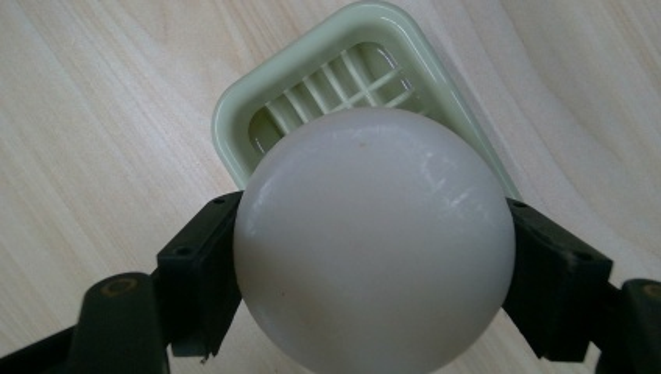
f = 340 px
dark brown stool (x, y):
not found
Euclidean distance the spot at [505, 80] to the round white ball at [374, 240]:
0.112 m
